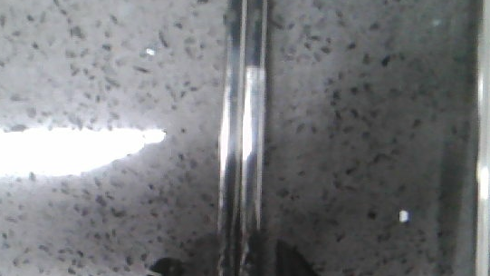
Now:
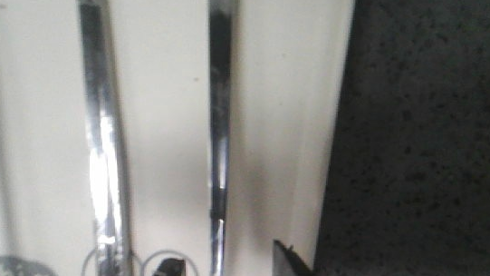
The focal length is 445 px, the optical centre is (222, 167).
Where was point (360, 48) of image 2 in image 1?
out of view
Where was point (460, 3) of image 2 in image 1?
out of view
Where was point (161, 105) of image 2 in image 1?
out of view
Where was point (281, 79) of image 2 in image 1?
out of view
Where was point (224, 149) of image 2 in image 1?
out of view
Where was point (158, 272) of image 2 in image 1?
on the gripper
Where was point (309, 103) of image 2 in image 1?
out of view
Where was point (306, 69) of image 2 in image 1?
out of view
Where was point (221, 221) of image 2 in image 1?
out of view
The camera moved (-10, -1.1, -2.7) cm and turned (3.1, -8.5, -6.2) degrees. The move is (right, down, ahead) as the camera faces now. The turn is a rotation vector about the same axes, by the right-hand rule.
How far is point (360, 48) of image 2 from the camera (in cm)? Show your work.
In image 1: out of view, so can't triangulate
Estimated depth ≈ 14.2 cm
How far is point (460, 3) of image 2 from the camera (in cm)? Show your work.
In image 1: out of view, so can't triangulate
Estimated depth ≈ 13.5 cm
